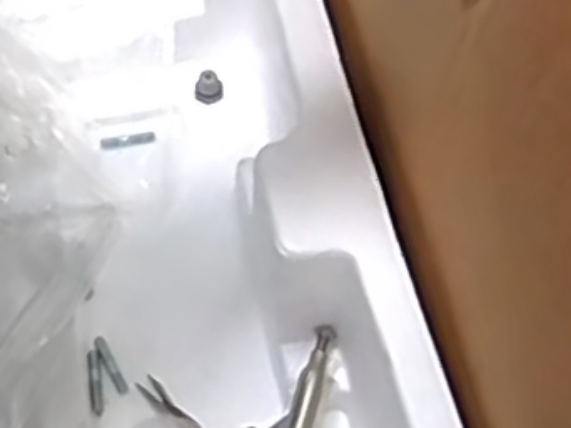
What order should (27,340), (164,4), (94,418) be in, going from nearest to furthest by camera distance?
(27,340) < (94,418) < (164,4)

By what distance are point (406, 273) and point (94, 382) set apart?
247mm

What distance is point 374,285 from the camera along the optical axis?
0.52 meters

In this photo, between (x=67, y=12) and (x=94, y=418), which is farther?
(x=67, y=12)

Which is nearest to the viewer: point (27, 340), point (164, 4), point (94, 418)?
point (27, 340)

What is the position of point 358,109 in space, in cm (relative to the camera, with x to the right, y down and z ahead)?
(4.3, -6.2, 57.3)

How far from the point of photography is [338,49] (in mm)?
598

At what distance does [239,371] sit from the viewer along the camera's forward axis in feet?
2.17

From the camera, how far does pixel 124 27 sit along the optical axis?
0.75 meters

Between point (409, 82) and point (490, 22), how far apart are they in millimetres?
120

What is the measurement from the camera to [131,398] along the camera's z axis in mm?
650

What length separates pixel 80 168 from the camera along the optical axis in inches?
28.29

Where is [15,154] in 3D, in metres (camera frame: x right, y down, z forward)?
(-0.208, -0.046, 0.724)

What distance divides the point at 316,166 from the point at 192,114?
0.799 ft

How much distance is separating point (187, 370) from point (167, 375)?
0.047ft

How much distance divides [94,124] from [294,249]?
30.4 cm

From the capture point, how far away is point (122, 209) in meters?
0.72

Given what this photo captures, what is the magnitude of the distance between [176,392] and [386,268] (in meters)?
0.20

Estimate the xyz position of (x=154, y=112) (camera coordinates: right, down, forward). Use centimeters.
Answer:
(-10.8, -8.3, 77.8)

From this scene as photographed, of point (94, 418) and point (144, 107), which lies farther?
point (144, 107)

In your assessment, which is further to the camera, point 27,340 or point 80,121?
point 80,121

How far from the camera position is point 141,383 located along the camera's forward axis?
657 millimetres

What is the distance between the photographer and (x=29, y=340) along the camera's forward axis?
57.9cm
